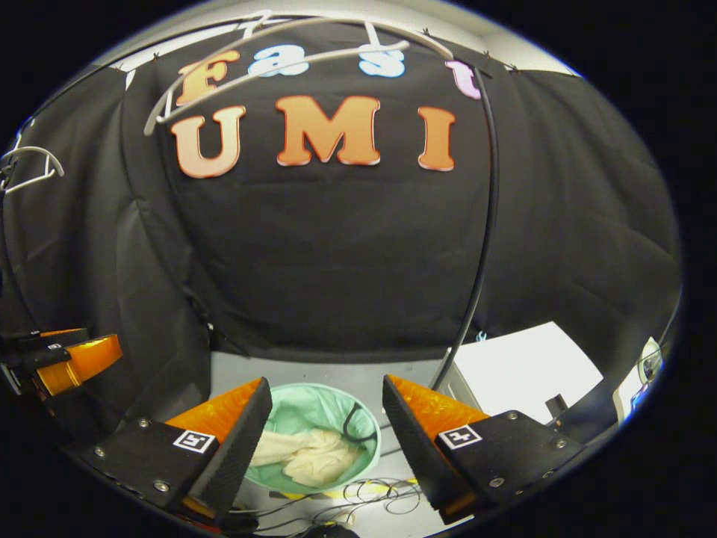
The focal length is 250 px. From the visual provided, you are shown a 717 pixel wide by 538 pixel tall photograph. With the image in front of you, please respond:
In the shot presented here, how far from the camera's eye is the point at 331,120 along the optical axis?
70.5 cm

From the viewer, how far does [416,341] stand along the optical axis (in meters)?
1.05

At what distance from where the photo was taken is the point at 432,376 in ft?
3.04

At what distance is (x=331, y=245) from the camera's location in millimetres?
868

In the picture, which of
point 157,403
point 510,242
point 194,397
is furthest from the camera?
point 510,242

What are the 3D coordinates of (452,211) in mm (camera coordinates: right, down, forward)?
(385, -259, 888)

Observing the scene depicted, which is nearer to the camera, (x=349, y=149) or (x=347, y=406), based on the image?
(x=347, y=406)

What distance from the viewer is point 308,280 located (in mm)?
905

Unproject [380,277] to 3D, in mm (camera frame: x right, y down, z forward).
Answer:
(88, 38, 933)

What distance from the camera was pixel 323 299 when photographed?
0.94m

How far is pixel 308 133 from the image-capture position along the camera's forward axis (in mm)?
711

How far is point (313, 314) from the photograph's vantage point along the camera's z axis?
958 mm

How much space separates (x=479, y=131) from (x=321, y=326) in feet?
4.00

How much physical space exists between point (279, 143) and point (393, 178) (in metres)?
0.44

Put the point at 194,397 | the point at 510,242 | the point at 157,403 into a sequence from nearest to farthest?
the point at 157,403 < the point at 194,397 < the point at 510,242

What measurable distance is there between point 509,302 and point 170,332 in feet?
5.61

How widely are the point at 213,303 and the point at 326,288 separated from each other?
525 mm

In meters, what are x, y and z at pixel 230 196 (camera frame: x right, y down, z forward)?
(-0.465, -0.315, 0.755)

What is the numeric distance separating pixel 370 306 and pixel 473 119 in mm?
1059

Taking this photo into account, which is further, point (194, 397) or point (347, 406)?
point (194, 397)

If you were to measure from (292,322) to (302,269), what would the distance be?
0.909 feet

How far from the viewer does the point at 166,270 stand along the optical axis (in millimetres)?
761

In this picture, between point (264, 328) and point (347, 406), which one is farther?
point (264, 328)
